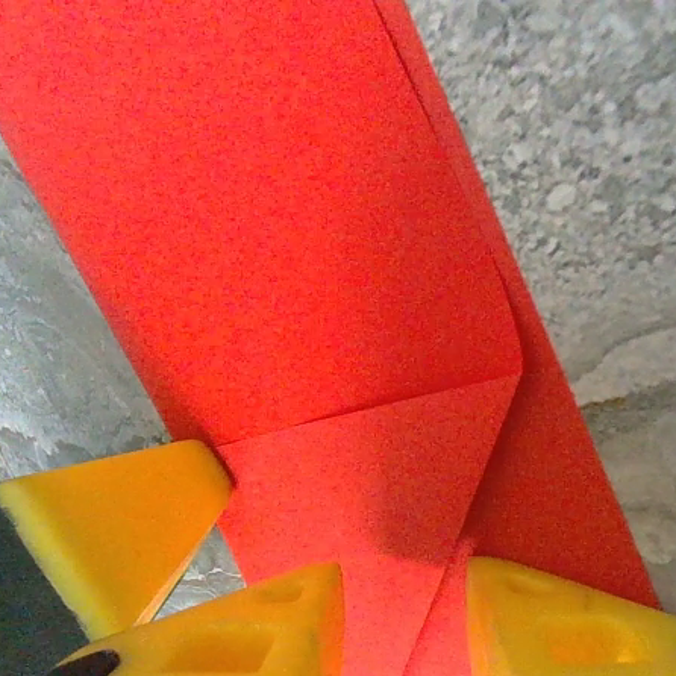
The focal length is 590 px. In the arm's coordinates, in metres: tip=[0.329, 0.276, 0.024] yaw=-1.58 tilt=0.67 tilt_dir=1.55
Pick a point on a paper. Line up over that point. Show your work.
Paper: pixel (262, 228)
Spot straight below the gripper: (429, 566)
Offset right in the picture: about -0.029 m
Offset up in the picture: about 0.053 m
Picture right, in the arm's axes = (cos(yaw), sin(yaw)) = (cos(-1.58), sin(-1.58)) = (-0.009, -1.000)
Picture up, in the arm's axes = (-sin(yaw), cos(yaw)) = (1.000, -0.009)
Move = offset right * picture right + offset up * picture up = -0.029 * (-0.009, -1.000) + 0.053 * (1.000, -0.009) = (0.053, 0.029) m
Target = tip + move = (0.329, 0.276) + (0.053, 0.029) = (0.382, 0.305) m
Length of the move = sqrt(0.053^2 + 0.029^2) = 0.060 m
Lined up before moving (within 0.02 m)? 0.060 >= 0.02, so no
